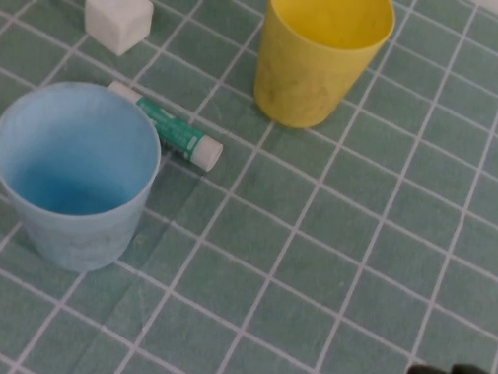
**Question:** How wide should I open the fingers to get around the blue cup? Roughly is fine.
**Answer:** Something like 8 cm.

